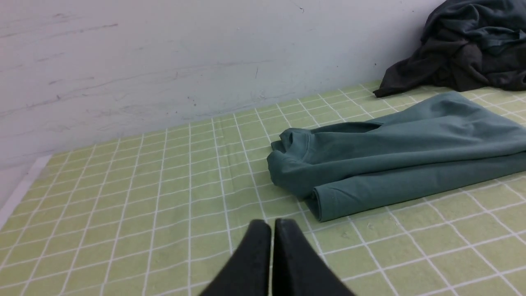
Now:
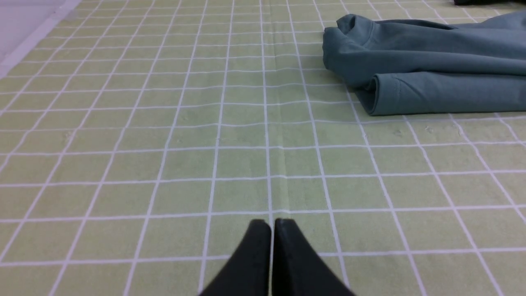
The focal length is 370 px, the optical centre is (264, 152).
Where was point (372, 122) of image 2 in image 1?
[322, 228]
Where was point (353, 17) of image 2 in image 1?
[291, 133]
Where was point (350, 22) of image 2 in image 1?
[289, 137]
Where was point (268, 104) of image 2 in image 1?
[230, 229]
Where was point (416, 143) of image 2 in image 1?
[361, 242]
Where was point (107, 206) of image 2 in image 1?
out of view
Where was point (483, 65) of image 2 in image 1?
[400, 162]
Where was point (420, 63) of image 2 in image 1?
[349, 170]
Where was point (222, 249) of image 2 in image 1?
out of view
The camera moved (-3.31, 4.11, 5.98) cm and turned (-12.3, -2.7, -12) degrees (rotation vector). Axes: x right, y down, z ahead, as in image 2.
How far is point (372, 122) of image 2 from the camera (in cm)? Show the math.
In image 1: (322, 228)
Lens distortion: small
Corrected for the turn = (322, 228) rotated by (12.3, 2.7, 12) degrees = (330, 160)
Shift in x = 330 - 372 = -42 px
Pixels from centre = 330 - 264 = 66 px
Depth = (focal length * move right - pixels from centre * move ahead) / shift = (370 * (-3.31) - 66 * 5.98) / (-42) = (-1224.7 - 394.68) / (-42) = -1619.38 / (-42) = 38.6 cm
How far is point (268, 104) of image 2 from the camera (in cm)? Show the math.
In image 1: (230, 229)
Lens distortion: small
Corrected for the turn = (230, 229) rotated by (12.3, 2.7, 12) degrees = (241, 142)
Shift in y = 142 - 104 = 38 px
Pixels from centre = 142 - 152 = -10 px
Depth = (focal length * move down - pixels from centre * move ahead) / shift = (370 * 4.11 - (-10) * 5.98) / 38 = (1520.7 - (-59.8)) / 38 = 1580.5 / 38 = 41.6 cm
